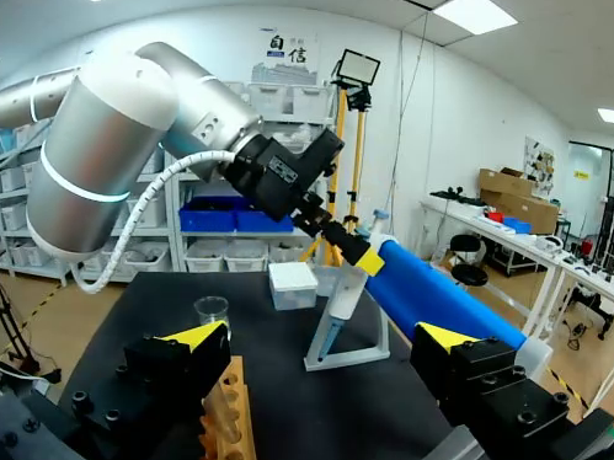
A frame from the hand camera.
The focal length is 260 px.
> how much behind the surface at (313, 201) is the surface at (436, 222)
approximately 2.45 m
> Camera-to-surface at (233, 255) range?
approximately 2.07 m
> Which of these two is further from the camera: the surface at (215, 128), the surface at (340, 176)?
the surface at (340, 176)
> How far is the surface at (215, 128) away from the surface at (501, 273)?
approximately 3.31 m
